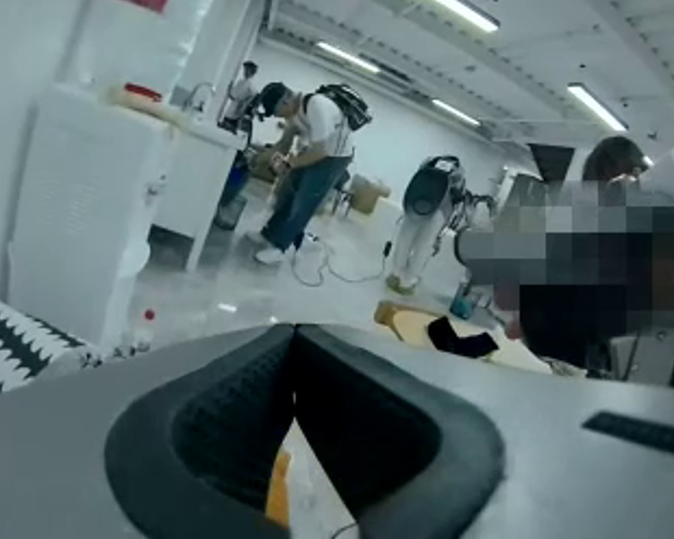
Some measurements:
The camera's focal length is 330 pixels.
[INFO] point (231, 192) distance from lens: 2.51 m
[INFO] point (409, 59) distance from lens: 3.85 m
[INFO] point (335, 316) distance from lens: 2.10 m
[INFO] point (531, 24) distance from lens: 2.39 m
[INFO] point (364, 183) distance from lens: 4.29 m
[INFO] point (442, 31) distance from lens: 3.00 m
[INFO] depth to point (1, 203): 0.51 m
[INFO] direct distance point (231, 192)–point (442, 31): 2.95 m
